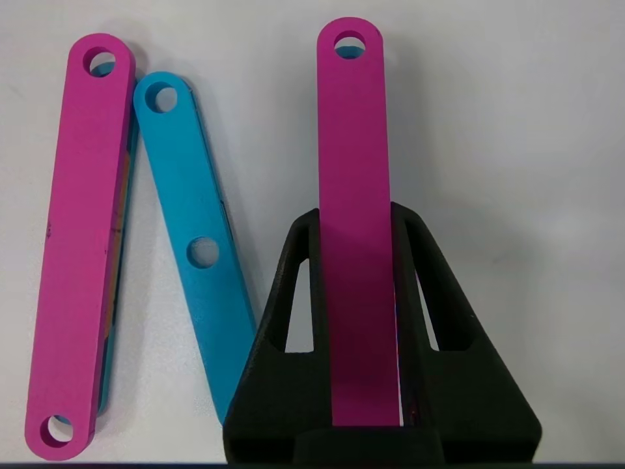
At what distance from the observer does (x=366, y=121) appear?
121mm

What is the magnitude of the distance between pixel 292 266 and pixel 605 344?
0.359 ft

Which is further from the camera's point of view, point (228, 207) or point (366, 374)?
point (228, 207)

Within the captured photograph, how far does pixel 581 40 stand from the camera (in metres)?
0.143

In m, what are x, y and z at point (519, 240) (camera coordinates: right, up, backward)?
(0.069, -0.002, -0.139)

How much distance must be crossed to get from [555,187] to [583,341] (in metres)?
0.052

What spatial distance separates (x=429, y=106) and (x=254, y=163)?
61mm

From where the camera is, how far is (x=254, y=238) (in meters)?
0.137

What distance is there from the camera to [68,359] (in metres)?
0.128

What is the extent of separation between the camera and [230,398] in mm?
129

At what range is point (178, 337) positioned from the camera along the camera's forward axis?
0.445 feet

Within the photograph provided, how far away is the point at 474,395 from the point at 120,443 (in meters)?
0.114

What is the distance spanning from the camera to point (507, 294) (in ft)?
0.451

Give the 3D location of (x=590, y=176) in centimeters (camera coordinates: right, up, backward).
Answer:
(9.4, 1.9, -14.0)

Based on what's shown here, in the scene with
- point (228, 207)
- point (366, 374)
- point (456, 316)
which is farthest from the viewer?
point (228, 207)

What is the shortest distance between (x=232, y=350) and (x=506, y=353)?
0.088 metres

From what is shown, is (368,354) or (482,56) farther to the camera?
(482,56)

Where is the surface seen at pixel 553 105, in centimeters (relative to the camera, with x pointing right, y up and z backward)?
(8.2, 4.4, -14.1)

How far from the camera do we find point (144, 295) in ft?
0.447

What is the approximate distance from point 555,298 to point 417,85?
0.084 meters

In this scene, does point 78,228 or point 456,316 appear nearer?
point 456,316

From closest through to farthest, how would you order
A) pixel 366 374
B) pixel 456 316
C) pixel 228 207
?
pixel 456 316 → pixel 366 374 → pixel 228 207

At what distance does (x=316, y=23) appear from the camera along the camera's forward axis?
142 mm
